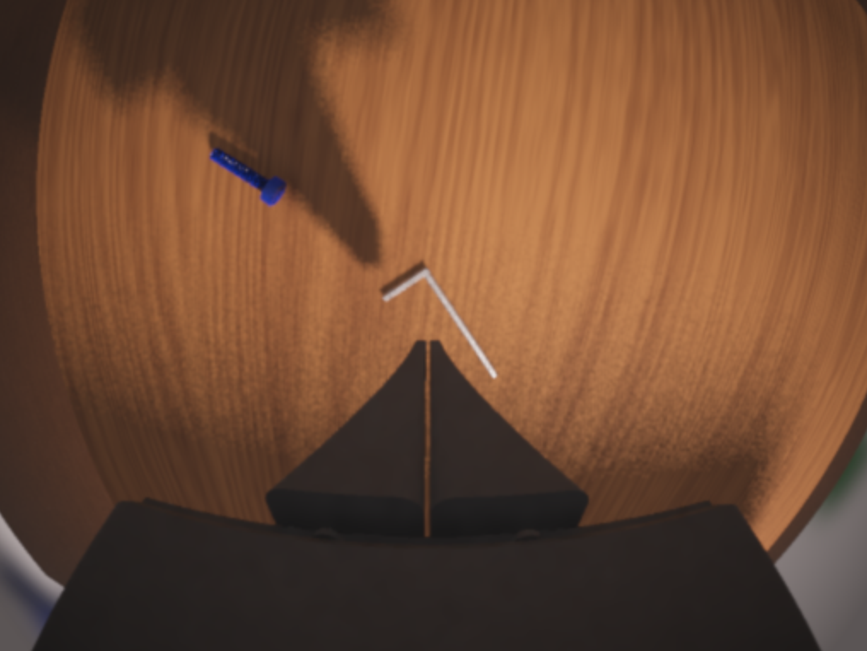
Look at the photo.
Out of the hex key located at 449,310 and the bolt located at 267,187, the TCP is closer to the hex key.
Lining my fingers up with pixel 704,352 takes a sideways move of 16 centimetres to the right.
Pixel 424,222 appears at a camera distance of 15 centimetres.
